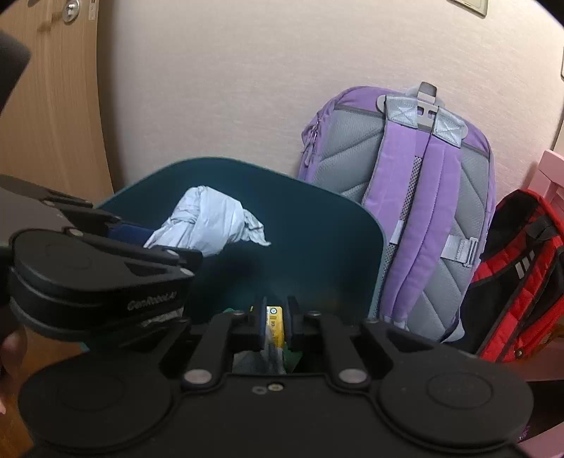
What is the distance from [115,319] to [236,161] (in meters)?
0.227

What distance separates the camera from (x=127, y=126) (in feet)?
1.840

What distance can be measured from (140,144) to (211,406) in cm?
70.6

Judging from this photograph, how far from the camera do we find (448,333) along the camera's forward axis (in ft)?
1.166

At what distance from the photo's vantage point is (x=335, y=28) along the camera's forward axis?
0.335m

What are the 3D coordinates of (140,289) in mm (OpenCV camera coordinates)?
(-49, 18, 83)

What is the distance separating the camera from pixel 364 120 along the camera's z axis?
34.1 cm

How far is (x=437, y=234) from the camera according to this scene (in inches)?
12.44

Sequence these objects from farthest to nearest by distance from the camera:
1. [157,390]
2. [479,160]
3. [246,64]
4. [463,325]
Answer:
[246,64] → [463,325] → [479,160] → [157,390]

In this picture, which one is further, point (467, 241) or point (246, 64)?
point (246, 64)

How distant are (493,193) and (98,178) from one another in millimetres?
817

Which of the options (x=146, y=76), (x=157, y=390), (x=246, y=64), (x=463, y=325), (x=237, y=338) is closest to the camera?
(x=157, y=390)

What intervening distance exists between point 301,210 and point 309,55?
12.52 inches

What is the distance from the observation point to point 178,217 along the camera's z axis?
18.2cm

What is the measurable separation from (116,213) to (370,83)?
43.5 cm

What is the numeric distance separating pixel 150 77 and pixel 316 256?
545 millimetres

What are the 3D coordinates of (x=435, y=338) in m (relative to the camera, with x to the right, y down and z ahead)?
(0.268, 0.169, 0.370)

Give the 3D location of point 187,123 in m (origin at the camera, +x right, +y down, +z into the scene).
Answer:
(-0.206, -0.261, 0.526)

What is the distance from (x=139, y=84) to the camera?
479 mm

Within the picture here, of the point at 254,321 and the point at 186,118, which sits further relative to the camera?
the point at 186,118

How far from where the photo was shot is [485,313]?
1.110 ft

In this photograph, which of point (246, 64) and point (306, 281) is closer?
point (306, 281)

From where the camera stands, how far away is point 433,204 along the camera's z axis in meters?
0.320
